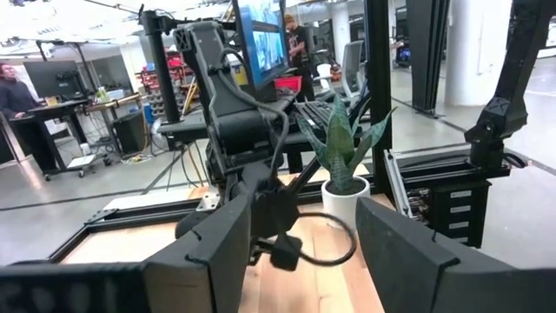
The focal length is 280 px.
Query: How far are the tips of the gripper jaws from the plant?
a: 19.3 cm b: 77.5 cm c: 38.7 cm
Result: c
